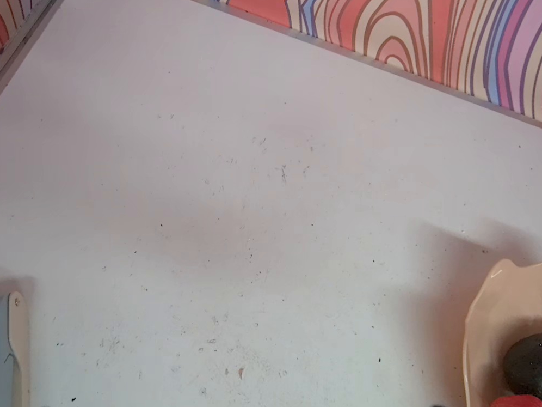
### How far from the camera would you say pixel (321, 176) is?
42.9 cm

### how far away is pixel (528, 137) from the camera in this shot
56.1 cm

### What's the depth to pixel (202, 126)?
41.3 cm

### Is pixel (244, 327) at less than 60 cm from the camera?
yes

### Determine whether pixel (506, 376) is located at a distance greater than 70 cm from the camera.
no

